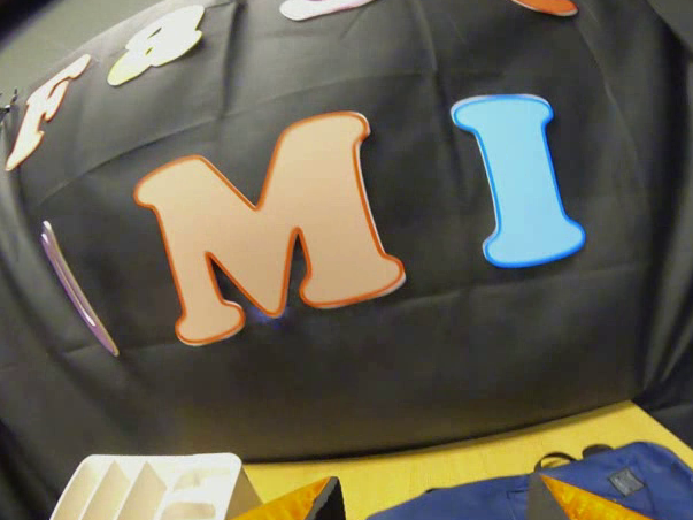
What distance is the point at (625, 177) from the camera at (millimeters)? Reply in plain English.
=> In this image, the depth of the point at (625, 177) is roughly 437 mm.
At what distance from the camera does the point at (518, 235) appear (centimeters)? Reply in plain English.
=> The point at (518, 235) lies at roughly 46.0 cm from the camera.
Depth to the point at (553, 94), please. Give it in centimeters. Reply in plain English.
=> The depth of the point at (553, 94) is 45.8 cm.
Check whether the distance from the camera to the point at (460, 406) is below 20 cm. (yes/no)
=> No.
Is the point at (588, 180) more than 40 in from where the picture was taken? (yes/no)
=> No.
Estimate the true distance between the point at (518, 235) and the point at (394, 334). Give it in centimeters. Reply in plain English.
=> The distance separating the point at (518, 235) and the point at (394, 334) is roughly 23.2 cm.
